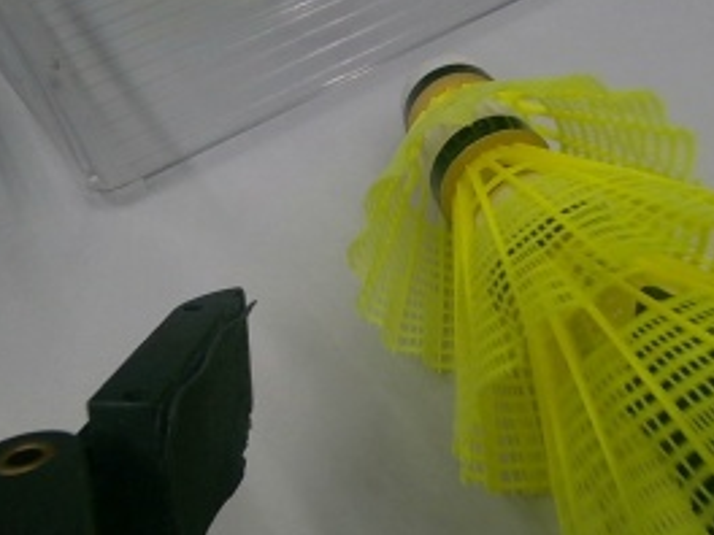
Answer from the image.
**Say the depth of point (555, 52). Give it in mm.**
Around 186 millimeters

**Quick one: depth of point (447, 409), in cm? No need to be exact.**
Around 12 centimeters

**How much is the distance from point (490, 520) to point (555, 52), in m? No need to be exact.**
Around 0.14 meters

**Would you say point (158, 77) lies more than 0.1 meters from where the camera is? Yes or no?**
Yes

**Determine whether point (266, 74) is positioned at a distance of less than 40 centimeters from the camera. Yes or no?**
Yes

